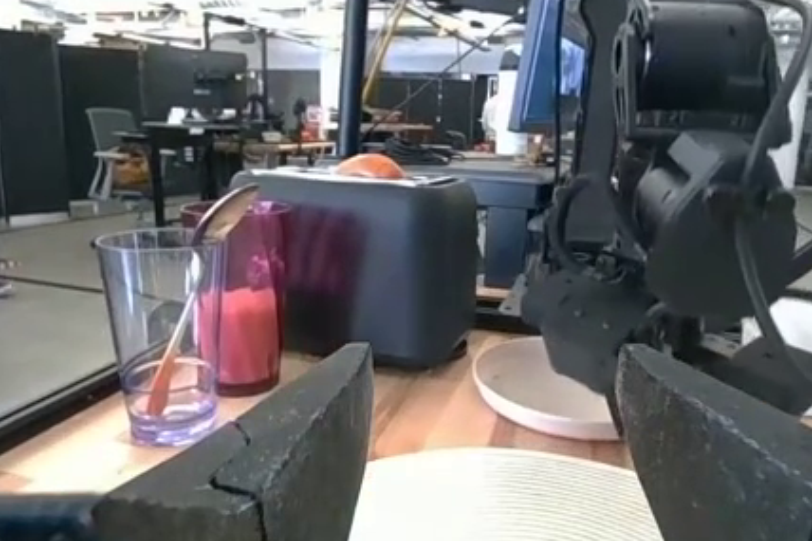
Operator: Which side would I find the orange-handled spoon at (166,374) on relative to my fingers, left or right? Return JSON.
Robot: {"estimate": "left"}
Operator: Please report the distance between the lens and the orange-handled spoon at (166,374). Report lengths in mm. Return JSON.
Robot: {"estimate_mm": 439}
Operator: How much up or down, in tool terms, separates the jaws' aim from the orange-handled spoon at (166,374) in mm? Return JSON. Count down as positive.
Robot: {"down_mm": 171}
